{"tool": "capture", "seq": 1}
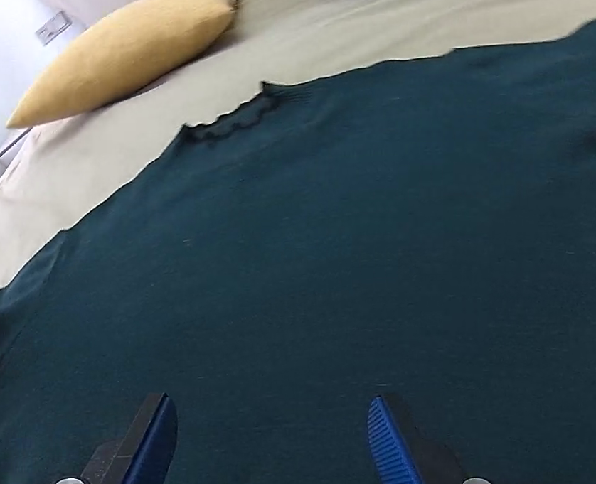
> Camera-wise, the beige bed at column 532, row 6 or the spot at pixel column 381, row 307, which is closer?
spot at pixel column 381, row 307
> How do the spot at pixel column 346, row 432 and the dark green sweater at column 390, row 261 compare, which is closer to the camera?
spot at pixel column 346, row 432
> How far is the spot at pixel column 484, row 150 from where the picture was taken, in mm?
189
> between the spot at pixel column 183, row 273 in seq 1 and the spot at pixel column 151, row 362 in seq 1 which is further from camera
spot at pixel column 183, row 273 in seq 1
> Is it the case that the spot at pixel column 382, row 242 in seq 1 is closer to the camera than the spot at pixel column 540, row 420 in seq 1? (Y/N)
N.
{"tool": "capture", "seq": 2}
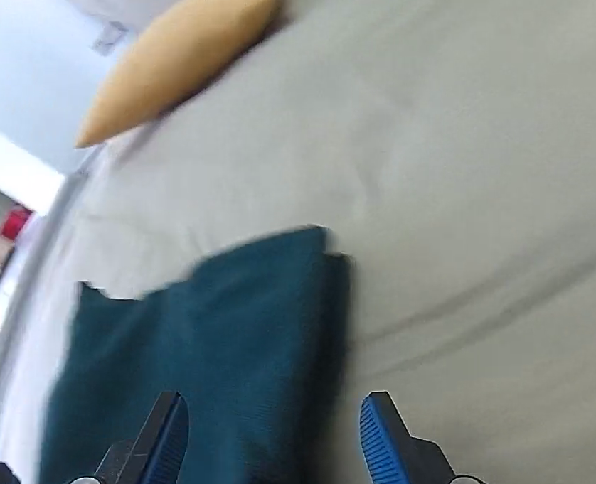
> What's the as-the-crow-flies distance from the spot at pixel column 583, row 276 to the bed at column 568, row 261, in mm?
11
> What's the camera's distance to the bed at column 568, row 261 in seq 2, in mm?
176
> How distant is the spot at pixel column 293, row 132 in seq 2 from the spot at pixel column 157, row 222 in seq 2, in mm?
212
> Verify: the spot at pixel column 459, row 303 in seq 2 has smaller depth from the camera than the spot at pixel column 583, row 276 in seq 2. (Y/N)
N.
